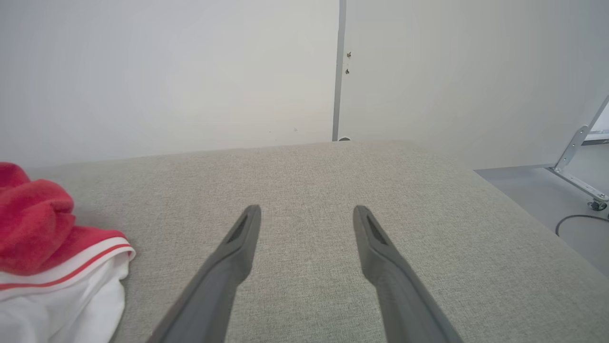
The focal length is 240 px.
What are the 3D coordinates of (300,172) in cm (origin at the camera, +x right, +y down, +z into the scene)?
(-0.5, 0.2, 32.7)

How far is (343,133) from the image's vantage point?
0.685m

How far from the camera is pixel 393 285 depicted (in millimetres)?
71

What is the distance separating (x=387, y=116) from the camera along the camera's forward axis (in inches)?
26.73

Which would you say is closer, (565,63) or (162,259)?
(162,259)

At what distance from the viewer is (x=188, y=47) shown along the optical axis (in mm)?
473

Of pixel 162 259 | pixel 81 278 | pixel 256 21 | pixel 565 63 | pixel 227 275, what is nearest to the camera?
pixel 227 275

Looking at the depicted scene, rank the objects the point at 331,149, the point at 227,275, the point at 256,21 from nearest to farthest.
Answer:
the point at 227,275 → the point at 331,149 → the point at 256,21

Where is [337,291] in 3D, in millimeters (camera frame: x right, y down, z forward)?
(26, 95, 186)

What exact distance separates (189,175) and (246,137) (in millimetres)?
298

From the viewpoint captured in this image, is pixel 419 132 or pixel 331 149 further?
pixel 419 132

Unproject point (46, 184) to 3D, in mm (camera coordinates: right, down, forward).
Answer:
(-211, 11, 184)

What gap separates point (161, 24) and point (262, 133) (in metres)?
0.300

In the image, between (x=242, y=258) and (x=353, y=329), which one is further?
(x=353, y=329)

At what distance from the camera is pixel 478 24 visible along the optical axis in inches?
22.49

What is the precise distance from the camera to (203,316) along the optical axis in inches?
2.47

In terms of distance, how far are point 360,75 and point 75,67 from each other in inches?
24.24

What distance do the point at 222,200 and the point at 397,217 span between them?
0.643ft

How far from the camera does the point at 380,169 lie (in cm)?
34.1

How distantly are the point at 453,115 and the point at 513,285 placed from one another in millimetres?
645

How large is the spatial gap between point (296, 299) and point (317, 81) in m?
0.493

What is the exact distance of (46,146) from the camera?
0.511 m

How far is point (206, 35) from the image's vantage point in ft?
1.535
